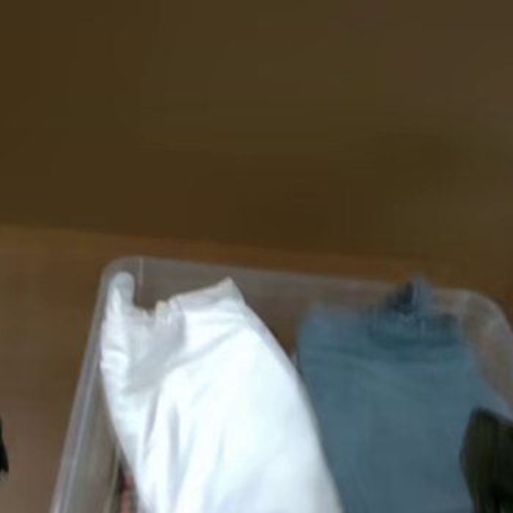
Q1. lateral offset of the white cloth at <207, 411> from the gripper fingers? A rough figure will do.
A1. left 2 cm

Q2. lateral offset of the denim at <396, 396> from the gripper fingers? A rough figure will do.
A2. right 13 cm

Q3. lateral offset of the container at <91, 403> from the gripper fingers? A rough figure will do.
A3. left 10 cm

Q4. Does the TCP fall short of the container at <91, 403> after 10 cm along its heading? Answer yes or no.
A4. yes

